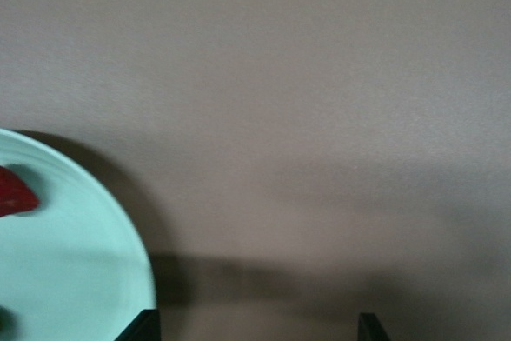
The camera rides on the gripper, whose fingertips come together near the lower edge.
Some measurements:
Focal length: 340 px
Should the hand be moved left or right to match up with the strawberry at pixel <18, 199>?
Options: right | left
left
How far should you strafe to line up with the pale mint-green plate at pixel <76, 274>?
Options: left by 119 mm | right by 119 mm
left by 119 mm
Does pointing the jaws straight at the pale mint-green plate at pixel <76, 274> require an upward or a downward shift in the gripper camera image?
Options: up | down
up
Please tell me if, in the camera image, the end effector must shift up or down to be aimed at the strawberry at pixel <18, 199>.
Options: down | up
up
